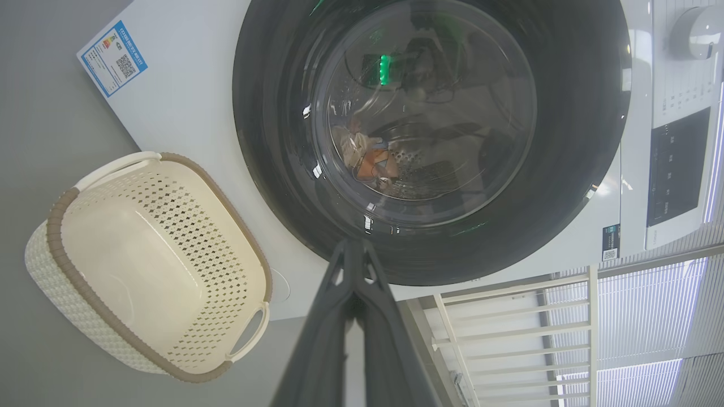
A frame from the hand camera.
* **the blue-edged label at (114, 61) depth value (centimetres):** 38.0
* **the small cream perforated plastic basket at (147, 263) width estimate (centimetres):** 28.4
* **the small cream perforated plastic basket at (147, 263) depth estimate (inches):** 17.3
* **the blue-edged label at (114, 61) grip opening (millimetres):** 68
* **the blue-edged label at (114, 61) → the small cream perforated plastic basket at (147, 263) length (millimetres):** 311
